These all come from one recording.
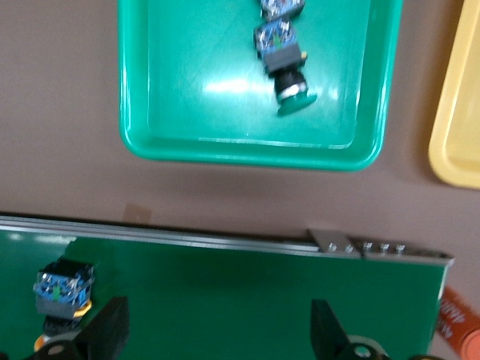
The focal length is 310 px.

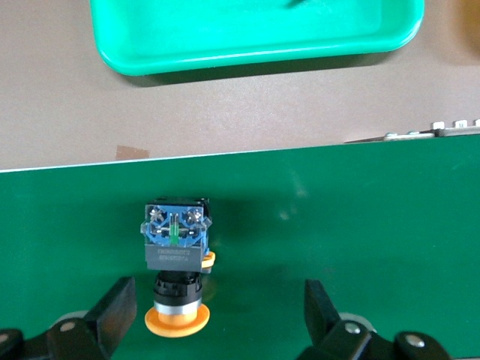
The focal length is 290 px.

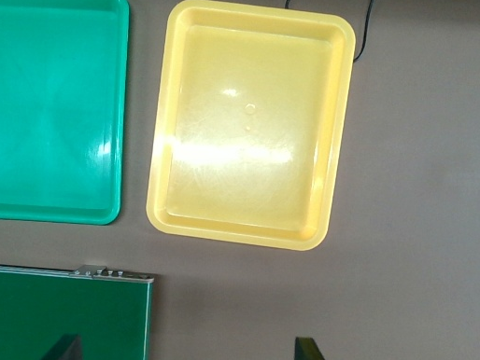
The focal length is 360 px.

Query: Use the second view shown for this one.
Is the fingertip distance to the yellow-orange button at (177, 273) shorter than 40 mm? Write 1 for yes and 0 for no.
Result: 1
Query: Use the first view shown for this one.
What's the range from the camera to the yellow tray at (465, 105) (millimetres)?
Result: Approx. 300 mm
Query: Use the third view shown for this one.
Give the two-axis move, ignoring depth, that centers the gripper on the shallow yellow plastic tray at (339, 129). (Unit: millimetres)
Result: Right by 190 mm and up by 139 mm
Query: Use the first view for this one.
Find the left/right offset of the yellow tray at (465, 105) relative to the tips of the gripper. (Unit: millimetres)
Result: Right by 230 mm
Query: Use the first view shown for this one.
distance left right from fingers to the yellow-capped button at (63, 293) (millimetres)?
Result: Left by 139 mm
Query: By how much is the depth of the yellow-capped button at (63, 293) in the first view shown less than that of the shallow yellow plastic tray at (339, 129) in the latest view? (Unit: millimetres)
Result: 252 mm
